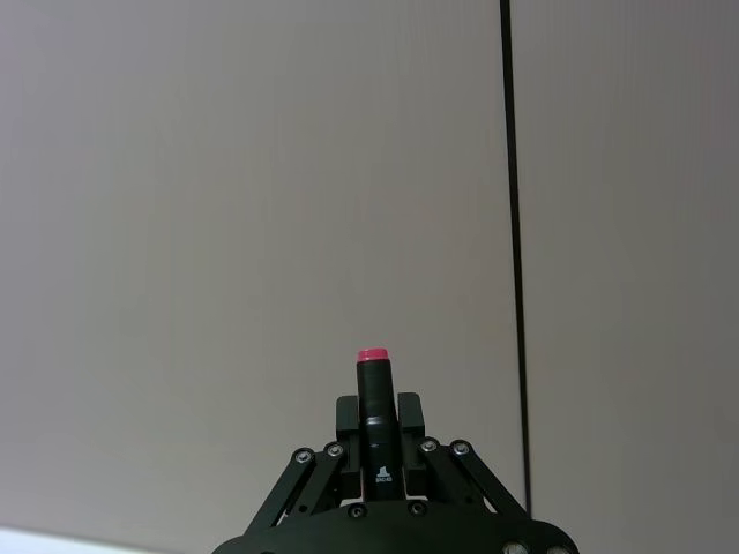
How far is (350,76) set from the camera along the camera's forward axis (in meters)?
0.215

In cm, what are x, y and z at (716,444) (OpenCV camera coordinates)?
(18.4, 8.9, 23.8)

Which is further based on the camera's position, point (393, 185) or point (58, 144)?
point (58, 144)

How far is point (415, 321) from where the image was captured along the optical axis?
26.0 cm

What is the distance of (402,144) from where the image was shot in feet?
0.726

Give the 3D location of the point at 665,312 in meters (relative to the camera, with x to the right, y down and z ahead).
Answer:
(0.144, 0.017, 0.218)

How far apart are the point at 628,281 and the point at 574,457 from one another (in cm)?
11.6

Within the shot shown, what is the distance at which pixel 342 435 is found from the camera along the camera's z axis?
0.157 m

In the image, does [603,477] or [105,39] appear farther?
[603,477]

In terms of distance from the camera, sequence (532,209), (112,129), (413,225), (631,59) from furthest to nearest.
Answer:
(112,129)
(413,225)
(532,209)
(631,59)

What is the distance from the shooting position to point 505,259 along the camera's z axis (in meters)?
0.230

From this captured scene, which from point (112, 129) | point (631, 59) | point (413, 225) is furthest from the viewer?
point (112, 129)

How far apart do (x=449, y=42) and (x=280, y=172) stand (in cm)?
10.6

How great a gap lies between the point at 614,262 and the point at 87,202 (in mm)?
310

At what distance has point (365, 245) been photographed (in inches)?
9.81

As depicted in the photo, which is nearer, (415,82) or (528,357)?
(415,82)

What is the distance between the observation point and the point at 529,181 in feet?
0.695

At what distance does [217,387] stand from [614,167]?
0.283m

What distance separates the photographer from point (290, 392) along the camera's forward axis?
0.310 m

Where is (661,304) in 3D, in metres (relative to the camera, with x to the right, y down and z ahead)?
(0.141, 0.013, 0.217)

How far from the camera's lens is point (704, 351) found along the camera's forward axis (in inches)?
8.65

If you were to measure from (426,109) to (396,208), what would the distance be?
0.166 ft

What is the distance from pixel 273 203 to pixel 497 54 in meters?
0.135
